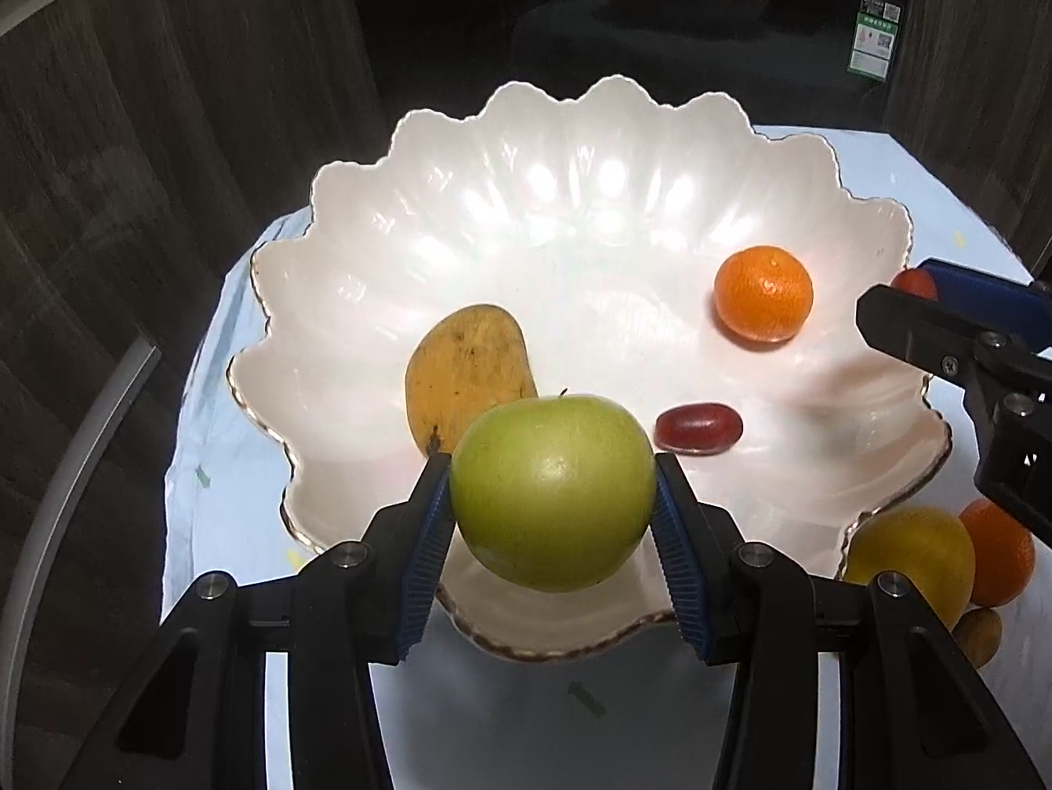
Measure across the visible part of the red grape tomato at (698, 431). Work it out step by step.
Physical size ≈ 2.0 cm
Opposite edges: (698, 402), (698, 456)
Size in pixels = 456 − 402 = 54 px
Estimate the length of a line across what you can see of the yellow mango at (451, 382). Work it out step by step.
Physical size ≈ 5.2 cm
Opposite edges: (406, 412), (523, 336)
Size in pixels = √((523 − 406)² + (412 − 336)²) = 140 px
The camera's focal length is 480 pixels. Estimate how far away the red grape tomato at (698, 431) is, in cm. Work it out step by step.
Depth = focal length × physical size ÷ size in pixels = 480 × 2.0 ÷ 54 = 17.8 cm
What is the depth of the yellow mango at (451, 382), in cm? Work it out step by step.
Depth = focal length × physical size ÷ size in pixels = 480 × 5.2 ÷ 140 = 17.8 cm
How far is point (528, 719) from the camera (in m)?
0.123
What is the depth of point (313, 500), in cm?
11.7
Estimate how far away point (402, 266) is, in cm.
22.7
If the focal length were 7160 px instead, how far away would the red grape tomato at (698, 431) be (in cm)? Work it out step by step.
Depth = focal length × physical size ÷ size in pixels = 7160 × 2.0 ÷ 54 = 265.2 cm
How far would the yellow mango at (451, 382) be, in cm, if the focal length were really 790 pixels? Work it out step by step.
Depth = focal length × physical size ÷ size in pixels = 790 × 5.2 ÷ 140 = 29.3 cm
